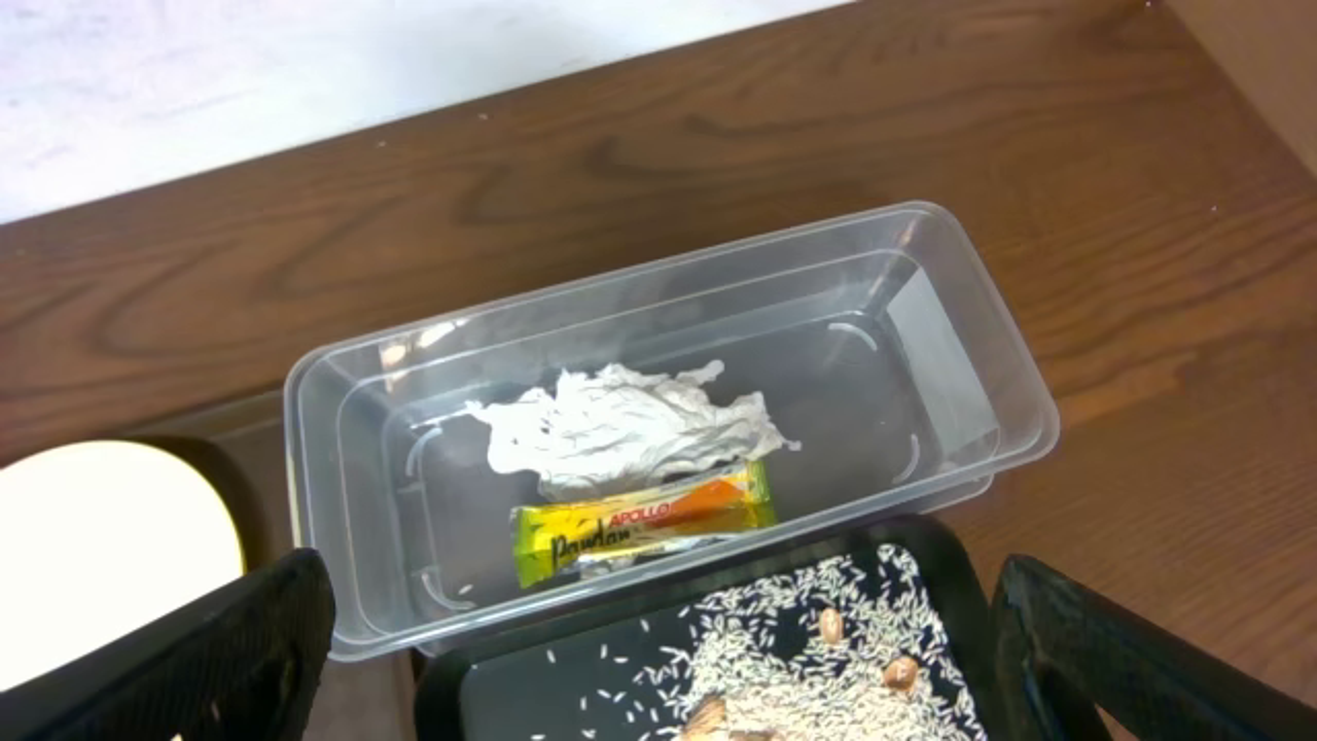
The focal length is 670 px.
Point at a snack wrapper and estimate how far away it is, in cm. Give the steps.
Location: (573, 536)
Endpoints: (516, 548), (768, 489)
Size in the image = sqrt((768 - 516)**2 + (548 - 489)**2) = 259 px
Real size ~ 13.3 cm
Distance = focal length * real size / size in the image = 670 * 13.3 / 259 = 34.4 cm
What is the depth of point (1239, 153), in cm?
46.3
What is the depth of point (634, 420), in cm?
36.2
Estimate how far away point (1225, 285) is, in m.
0.423
